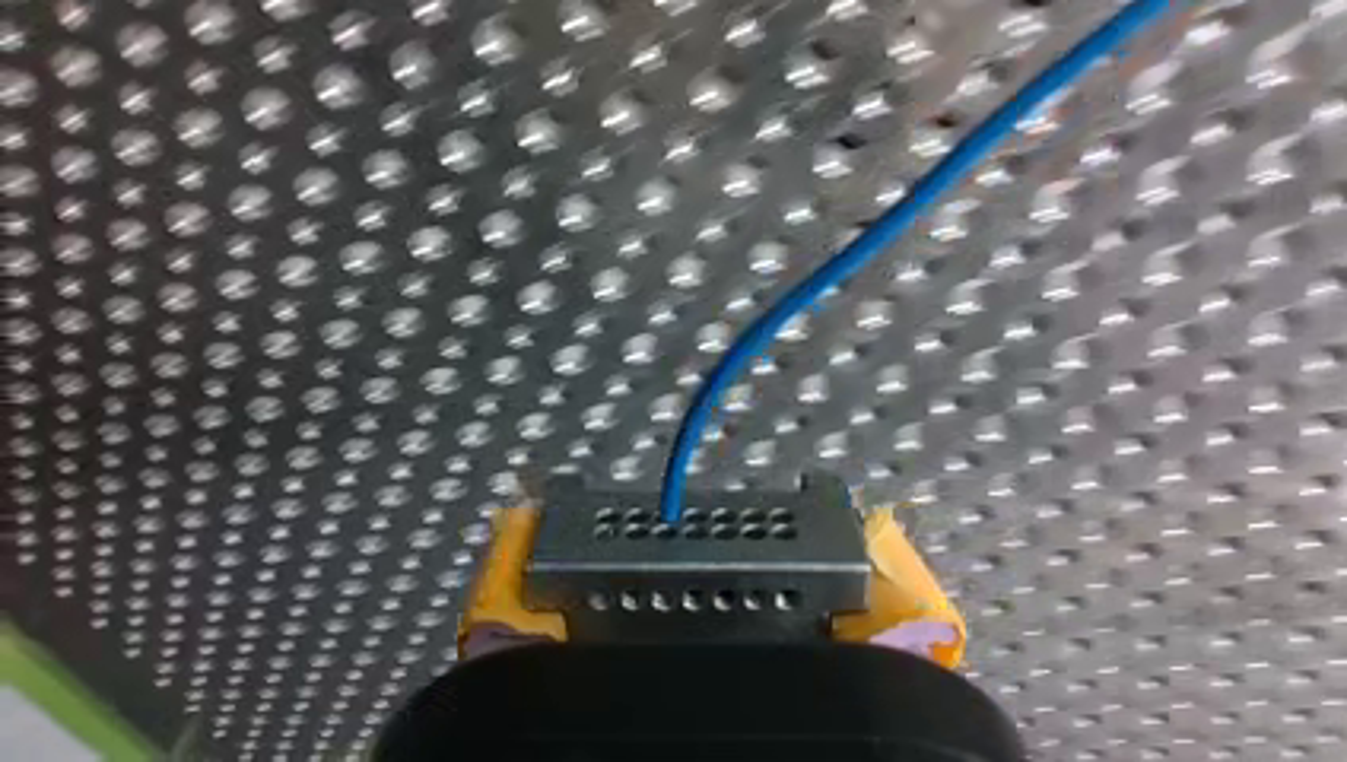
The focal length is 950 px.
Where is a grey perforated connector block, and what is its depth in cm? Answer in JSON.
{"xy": [741, 573], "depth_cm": 12.1}
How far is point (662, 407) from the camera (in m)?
0.253
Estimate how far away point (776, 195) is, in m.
0.206
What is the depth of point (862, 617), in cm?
12.4
